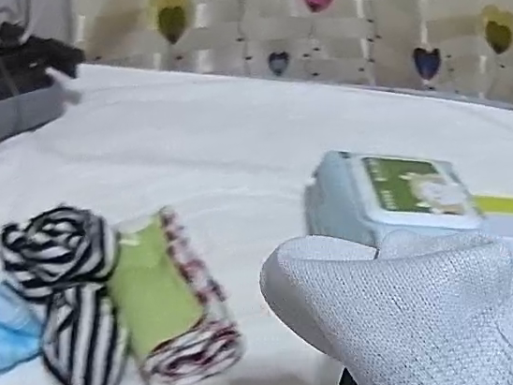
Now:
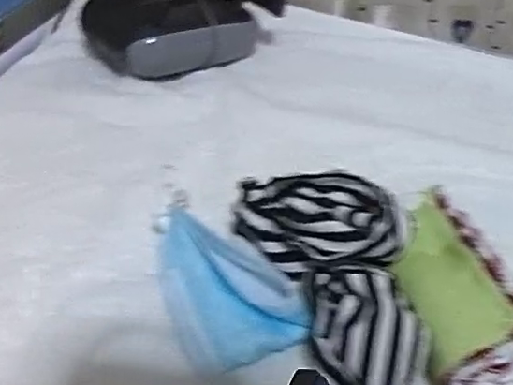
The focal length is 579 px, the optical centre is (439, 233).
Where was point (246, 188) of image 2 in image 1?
[7, 231]
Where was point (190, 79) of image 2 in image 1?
[3, 145]
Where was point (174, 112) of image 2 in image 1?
out of view
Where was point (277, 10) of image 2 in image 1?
[72, 73]
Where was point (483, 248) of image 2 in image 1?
[182, 255]
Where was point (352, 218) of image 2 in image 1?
[68, 242]
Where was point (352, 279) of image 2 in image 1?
[68, 293]
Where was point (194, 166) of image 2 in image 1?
out of view
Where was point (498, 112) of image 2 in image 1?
[276, 134]
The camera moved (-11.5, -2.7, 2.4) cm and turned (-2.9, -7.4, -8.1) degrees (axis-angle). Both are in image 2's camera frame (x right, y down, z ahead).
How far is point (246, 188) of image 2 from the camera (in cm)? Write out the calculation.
In image 1: (7, 231)
Lens distortion: too large to triangulate
Depth by eye ≈ 26.8 cm
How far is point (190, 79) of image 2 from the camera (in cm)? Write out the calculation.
In image 1: (3, 145)
Lens distortion: too large to triangulate
Depth by eye ≈ 40.0 cm
